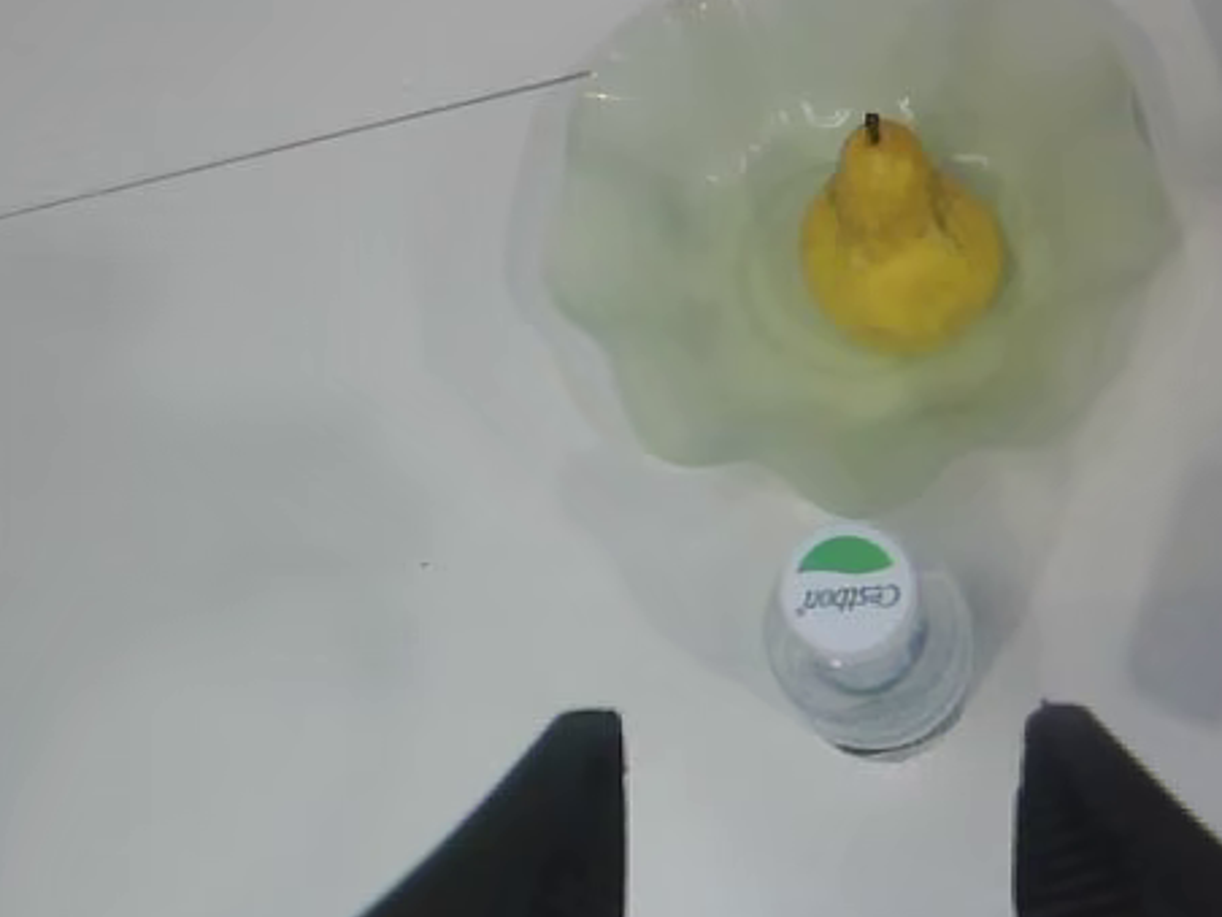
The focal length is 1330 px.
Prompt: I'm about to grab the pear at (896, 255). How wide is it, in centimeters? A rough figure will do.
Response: About 7 cm, judging by the image.

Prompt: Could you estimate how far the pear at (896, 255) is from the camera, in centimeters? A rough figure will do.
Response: Looks like 45 cm.

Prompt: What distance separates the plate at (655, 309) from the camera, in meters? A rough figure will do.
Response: That's 0.49 m.

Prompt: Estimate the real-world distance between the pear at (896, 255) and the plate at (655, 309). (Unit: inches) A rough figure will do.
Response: About 4 in, straight-line.

